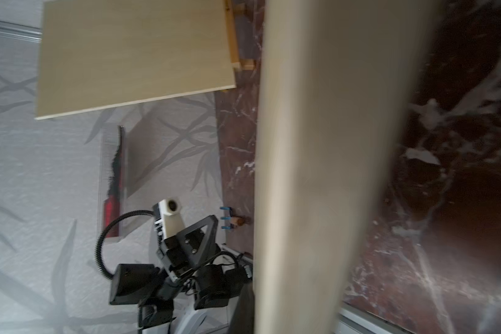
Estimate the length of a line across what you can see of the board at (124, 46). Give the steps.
Actual size ≈ 44.0 cm
Edge pixels: (39, 61), (226, 30)
Size in pixels = √((226 − 39)² + (61 − 30)²) = 190 px
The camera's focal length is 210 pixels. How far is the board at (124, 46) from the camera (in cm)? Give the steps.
Depth = focal length × actual size ÷ size in pixels = 210 × 44.0 ÷ 190 = 48.6 cm
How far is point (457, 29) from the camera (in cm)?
15.5
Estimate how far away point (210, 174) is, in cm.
87.1
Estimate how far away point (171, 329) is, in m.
0.076
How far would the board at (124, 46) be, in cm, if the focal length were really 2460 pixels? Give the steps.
Depth = focal length × actual size ÷ size in pixels = 2460 × 44.0 ÷ 190 = 569.7 cm
